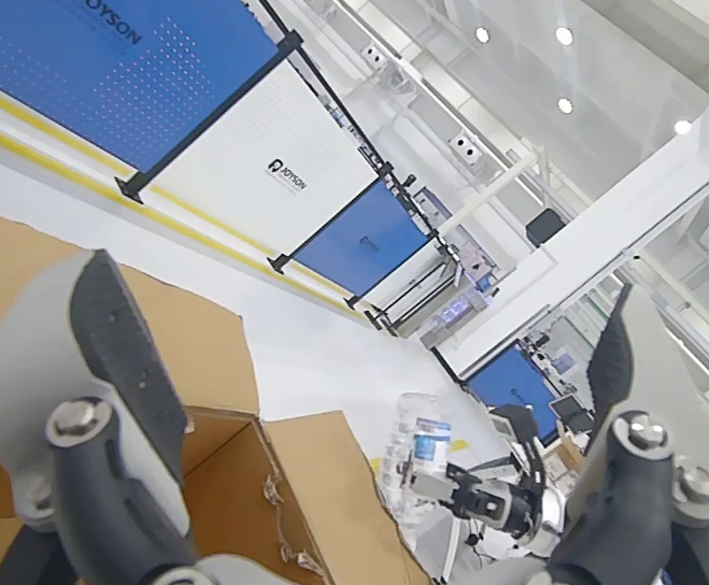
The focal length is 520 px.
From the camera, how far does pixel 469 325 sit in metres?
6.21

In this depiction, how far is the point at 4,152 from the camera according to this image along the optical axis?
1.88 metres

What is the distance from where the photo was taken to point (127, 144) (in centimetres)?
237.8

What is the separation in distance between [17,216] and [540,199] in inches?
255.65

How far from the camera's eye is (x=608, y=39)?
603.6 cm

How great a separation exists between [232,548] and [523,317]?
590.3 cm

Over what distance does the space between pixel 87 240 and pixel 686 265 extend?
761.8cm

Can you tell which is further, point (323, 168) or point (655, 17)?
point (655, 17)

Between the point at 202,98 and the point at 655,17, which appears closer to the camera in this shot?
the point at 202,98

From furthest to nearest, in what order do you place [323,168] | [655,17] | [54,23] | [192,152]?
[655,17], [323,168], [192,152], [54,23]

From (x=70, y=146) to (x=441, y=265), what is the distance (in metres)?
4.08

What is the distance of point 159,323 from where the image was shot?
479 millimetres

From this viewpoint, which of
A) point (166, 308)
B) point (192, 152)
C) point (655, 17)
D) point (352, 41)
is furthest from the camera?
point (352, 41)

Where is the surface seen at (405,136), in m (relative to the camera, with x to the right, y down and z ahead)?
(0.714, -2.179, 7.038)

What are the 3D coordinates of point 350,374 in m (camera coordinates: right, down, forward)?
(-0.022, 0.593, 3.756)

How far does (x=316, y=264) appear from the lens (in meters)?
4.22

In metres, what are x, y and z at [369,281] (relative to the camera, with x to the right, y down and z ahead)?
(0.158, -0.112, 4.996)

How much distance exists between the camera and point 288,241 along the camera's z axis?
12.316 feet

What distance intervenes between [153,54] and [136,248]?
0.84 meters

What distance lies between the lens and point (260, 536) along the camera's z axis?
516 mm

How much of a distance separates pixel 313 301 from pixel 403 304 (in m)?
1.76

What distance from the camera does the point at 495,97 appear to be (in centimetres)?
747.7

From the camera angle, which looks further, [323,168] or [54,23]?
[323,168]
